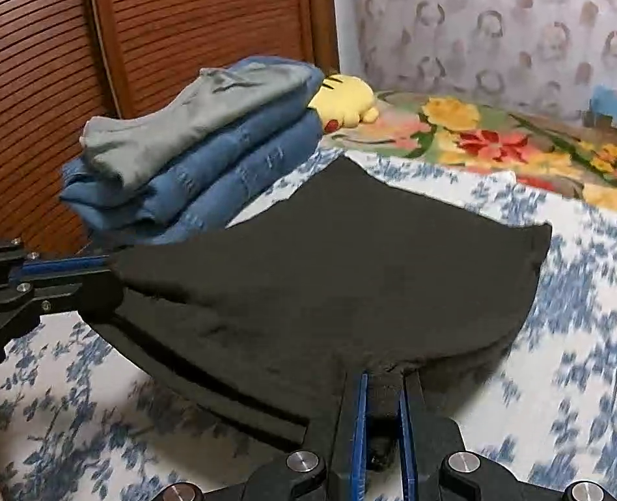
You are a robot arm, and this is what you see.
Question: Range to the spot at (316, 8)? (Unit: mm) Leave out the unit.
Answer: 1155

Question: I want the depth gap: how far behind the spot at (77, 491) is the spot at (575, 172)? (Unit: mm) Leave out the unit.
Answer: 702

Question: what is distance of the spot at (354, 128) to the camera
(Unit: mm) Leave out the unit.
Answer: 1156

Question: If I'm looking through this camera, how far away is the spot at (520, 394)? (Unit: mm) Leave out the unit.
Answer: 205

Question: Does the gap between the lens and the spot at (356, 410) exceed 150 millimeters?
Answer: no

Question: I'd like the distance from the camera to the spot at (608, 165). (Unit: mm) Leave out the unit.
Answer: 906

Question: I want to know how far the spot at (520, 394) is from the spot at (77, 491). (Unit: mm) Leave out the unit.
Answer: 294

